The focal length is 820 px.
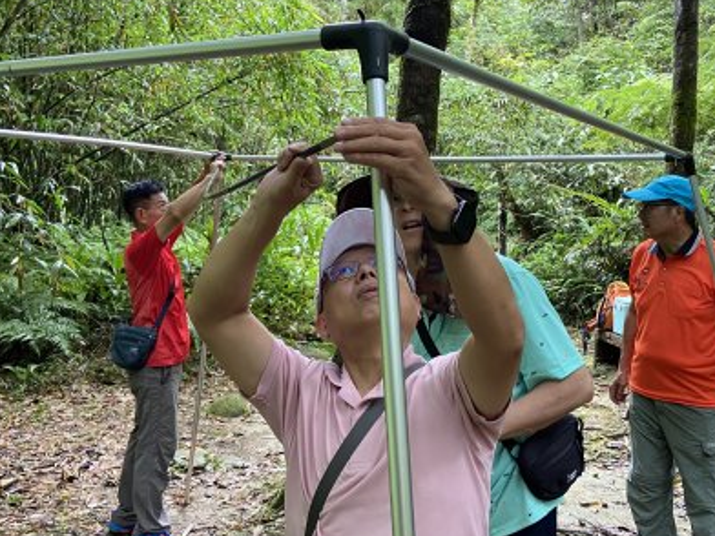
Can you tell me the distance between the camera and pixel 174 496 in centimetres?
447

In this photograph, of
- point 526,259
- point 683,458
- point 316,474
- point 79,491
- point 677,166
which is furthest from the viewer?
point 526,259

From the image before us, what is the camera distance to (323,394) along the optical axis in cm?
141

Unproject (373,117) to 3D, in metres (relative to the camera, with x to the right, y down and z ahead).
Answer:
(0.02, -0.17, 0.91)

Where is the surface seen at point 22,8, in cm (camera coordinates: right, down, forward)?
(-231, -180, 569)

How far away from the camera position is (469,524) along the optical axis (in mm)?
1252

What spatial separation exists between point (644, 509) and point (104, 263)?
17.5 feet

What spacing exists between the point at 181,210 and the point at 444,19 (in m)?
1.25

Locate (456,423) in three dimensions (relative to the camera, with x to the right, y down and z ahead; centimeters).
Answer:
(16, 24, 127)

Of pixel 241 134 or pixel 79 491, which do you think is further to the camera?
pixel 241 134

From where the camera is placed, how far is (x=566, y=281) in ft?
31.0

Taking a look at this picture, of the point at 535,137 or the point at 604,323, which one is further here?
the point at 535,137

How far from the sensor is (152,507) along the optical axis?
3.64m

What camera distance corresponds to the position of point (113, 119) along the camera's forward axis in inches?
261

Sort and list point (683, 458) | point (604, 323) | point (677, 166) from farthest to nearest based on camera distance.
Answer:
1. point (604, 323)
2. point (683, 458)
3. point (677, 166)

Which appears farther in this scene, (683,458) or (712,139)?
(712,139)

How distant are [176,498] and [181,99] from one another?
12.2ft

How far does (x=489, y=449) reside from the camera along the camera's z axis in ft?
4.28

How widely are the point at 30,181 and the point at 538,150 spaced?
7191 mm

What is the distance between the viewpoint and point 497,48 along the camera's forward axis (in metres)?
15.1

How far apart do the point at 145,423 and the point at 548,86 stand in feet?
35.9

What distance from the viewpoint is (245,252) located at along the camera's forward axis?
1313 millimetres

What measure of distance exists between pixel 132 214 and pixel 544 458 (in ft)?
8.27
